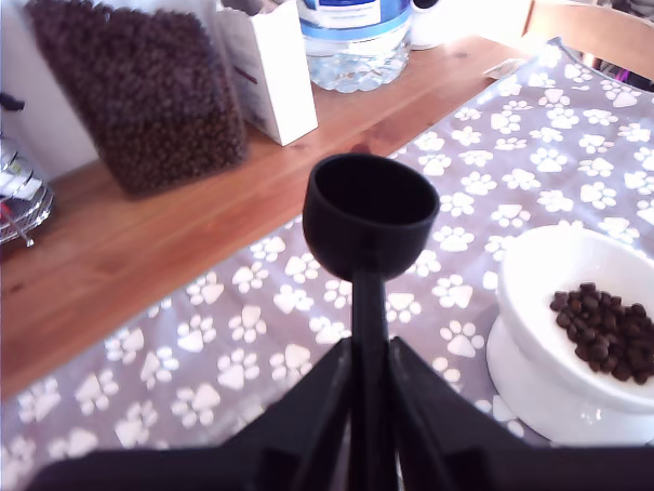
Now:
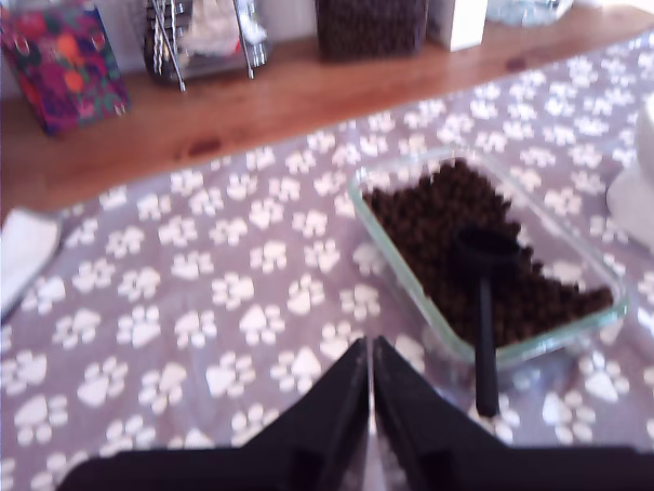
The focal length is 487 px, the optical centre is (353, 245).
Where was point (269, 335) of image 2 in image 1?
out of view
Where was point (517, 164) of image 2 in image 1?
hidden
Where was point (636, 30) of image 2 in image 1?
[484, 74]
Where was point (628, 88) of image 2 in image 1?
[486, 168]
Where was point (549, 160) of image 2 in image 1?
[413, 307]
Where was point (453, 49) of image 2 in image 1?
[286, 144]
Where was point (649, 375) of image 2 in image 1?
out of view
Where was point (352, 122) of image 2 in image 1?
[167, 299]
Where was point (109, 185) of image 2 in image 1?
out of view
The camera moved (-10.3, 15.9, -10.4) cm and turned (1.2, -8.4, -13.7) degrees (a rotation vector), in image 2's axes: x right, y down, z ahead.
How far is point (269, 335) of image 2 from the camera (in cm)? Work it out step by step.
In image 1: out of view, so can't triangulate
Estimated depth ≈ 34.4 cm
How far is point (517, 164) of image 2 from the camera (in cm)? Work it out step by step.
In image 1: hidden, so can't triangulate
Estimated depth ≈ 48.1 cm
